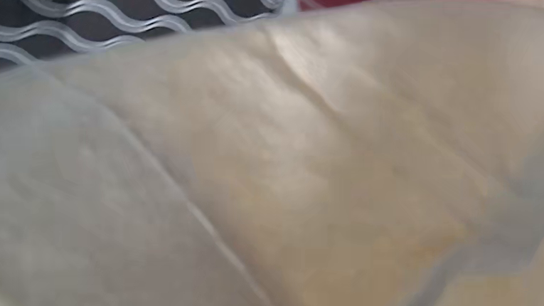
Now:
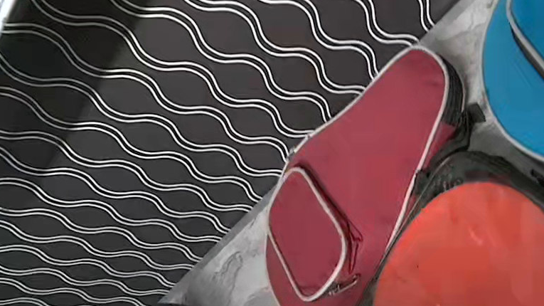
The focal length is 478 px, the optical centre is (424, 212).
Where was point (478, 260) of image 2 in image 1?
out of view
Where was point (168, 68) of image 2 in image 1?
out of view
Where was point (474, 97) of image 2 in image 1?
out of view
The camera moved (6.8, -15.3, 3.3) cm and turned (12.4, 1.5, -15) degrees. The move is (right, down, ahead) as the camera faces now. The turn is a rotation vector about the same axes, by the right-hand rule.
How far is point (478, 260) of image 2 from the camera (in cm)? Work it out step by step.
Match in image 1: out of view, so can't triangulate
Depth by eye: about 35.9 cm
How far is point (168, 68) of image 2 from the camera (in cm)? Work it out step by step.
Match in image 1: out of view, so can't triangulate
Depth by eye: about 48.6 cm
